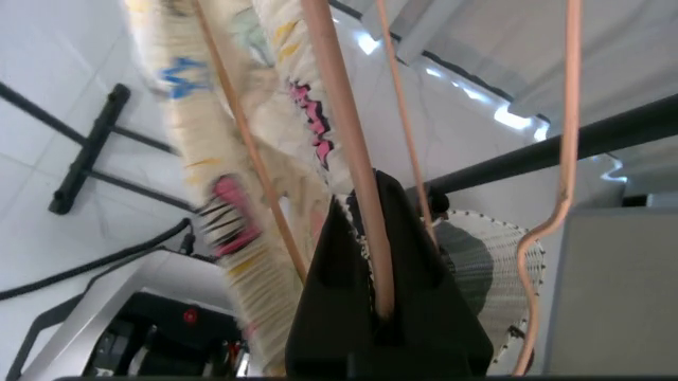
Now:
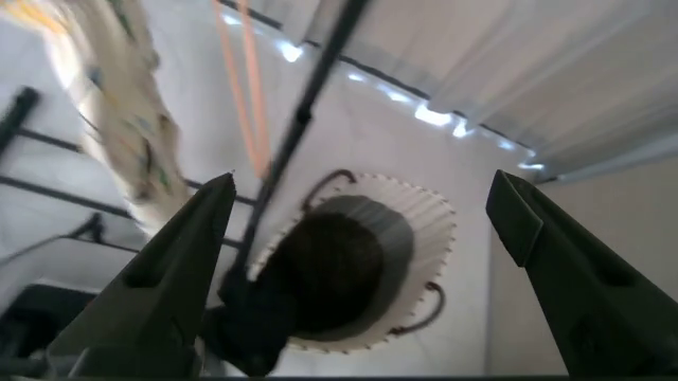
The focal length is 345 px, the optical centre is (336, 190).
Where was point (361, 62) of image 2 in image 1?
[443, 59]
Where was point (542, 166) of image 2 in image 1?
[629, 180]
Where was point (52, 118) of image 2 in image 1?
[139, 114]
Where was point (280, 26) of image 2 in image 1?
[360, 17]
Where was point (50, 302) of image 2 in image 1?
[152, 307]
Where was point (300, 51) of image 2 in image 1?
[377, 43]
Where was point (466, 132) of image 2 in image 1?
[547, 137]
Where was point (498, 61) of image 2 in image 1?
[604, 71]
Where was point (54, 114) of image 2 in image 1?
[141, 110]
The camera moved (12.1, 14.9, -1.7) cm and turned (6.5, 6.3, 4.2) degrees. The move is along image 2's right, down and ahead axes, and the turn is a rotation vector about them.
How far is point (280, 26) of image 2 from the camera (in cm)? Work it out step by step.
Match in image 1: (360, 17)
Lens distortion: small
With the camera's turn undone = (360, 17) rotated by (-6.5, -6.3, -4.2) degrees = (311, 64)
Parallax in y = 64 - 26 = 38 px
Pixels from centre = 64 - 190 = -126 px
Depth = (focal length · move down - pixels from centre · move ahead) / parallax = (345 · 14.9 - (-126) · (-1.7)) / 38 = (5140.5 - 214.2) / 38 = 4926.3 / 38 = 129.6 cm
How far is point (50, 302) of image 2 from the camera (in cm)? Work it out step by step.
Match in image 1: (152, 307)
Lens distortion: small
With the camera's turn undone = (152, 307) rotated by (-6.5, -6.3, -4.2) degrees = (101, 379)
Parallax in y = 379 - 302 = 77 px
Pixels from centre = 379 - 190 = 189 px
Depth = (focal length · move down - pixels from centre · move ahead) / parallax = (345 · 14.9 - 189 · (-1.7)) / 77 = (5140.5 - (-321.3)) / 77 = 5461.8 / 77 = 70.9 cm
